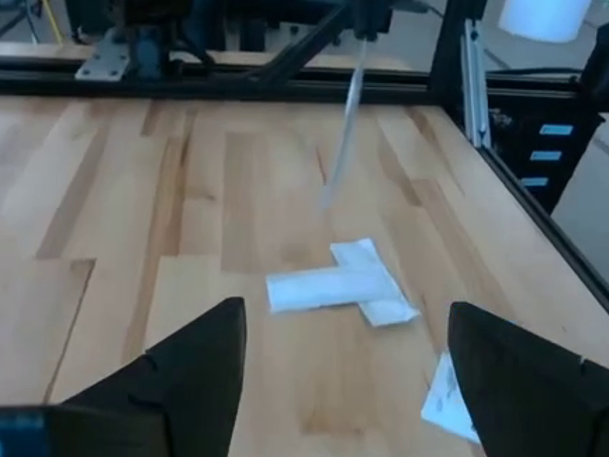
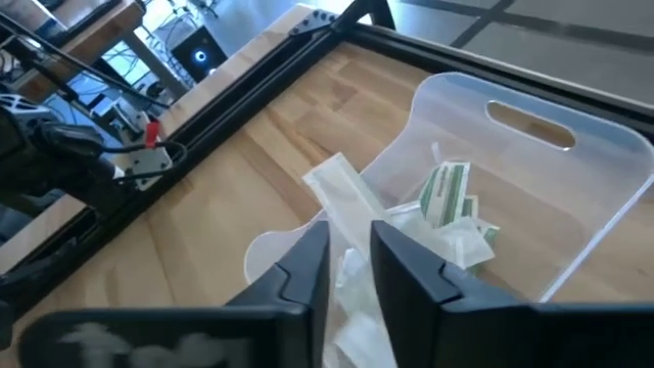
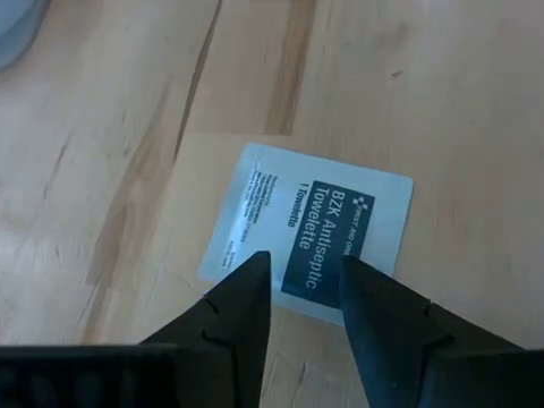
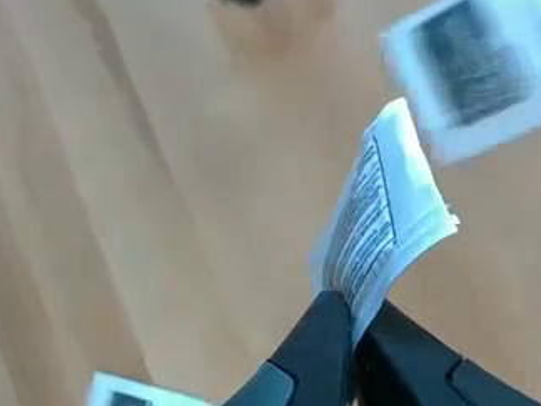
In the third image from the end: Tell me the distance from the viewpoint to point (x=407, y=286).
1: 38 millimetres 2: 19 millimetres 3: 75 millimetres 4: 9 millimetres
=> 3
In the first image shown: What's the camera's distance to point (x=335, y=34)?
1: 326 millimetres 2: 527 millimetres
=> 2
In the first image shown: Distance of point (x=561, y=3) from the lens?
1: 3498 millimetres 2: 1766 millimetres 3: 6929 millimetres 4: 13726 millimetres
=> 1
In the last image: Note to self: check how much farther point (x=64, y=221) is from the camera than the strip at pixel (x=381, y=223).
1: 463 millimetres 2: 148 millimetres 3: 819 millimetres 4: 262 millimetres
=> 2
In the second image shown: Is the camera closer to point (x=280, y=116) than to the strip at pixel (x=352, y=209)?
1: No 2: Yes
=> 1
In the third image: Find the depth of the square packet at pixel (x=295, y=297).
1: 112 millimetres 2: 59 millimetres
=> 1
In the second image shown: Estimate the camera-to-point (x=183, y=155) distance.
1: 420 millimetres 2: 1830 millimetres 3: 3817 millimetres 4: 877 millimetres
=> 1
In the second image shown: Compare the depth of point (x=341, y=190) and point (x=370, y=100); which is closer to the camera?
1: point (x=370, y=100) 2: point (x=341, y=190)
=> 2
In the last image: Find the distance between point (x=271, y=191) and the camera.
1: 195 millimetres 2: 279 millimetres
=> 1
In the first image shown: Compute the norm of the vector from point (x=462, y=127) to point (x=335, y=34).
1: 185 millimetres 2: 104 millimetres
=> 1
